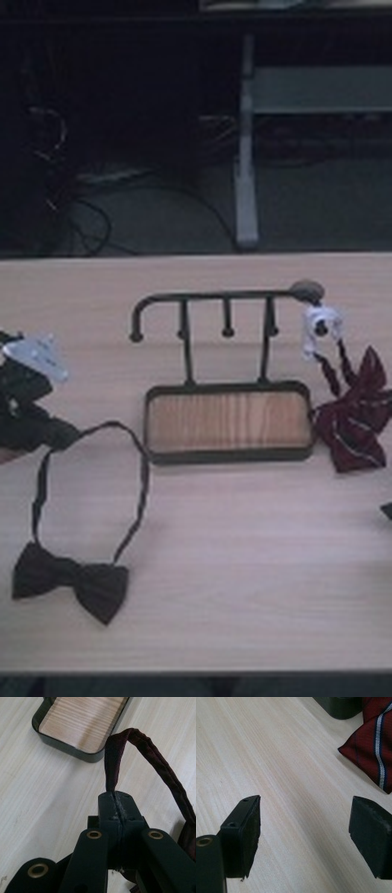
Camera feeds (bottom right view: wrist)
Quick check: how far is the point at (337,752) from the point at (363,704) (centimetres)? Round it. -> 5 cm
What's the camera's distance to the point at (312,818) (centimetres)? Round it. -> 16 cm
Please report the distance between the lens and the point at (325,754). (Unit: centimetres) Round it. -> 18 cm
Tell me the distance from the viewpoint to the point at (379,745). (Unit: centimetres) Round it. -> 16 cm
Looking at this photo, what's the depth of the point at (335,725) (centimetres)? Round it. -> 18 cm
